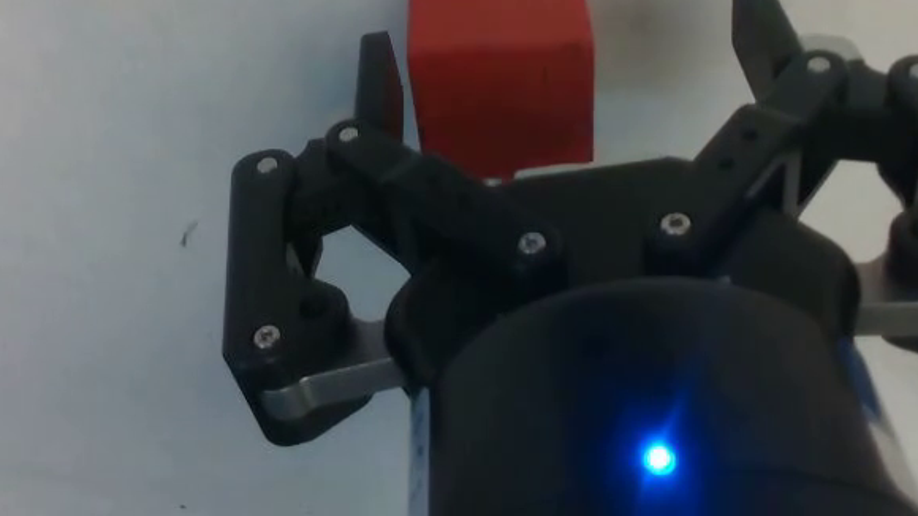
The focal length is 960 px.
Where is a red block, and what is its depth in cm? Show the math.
Position in the image: (500, 45)
Edge pixels: (411, 69), (592, 55)
Size in the image = √((592 - 411)² + (69 - 55)²) = 182 px
Real size ≈ 4.6 cm
Distance = focal length × real size / size in the image = 960 × 4.6 / 182 = 24.3 cm
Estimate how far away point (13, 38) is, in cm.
30.6
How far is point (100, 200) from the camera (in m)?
0.355
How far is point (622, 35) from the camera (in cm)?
30.2
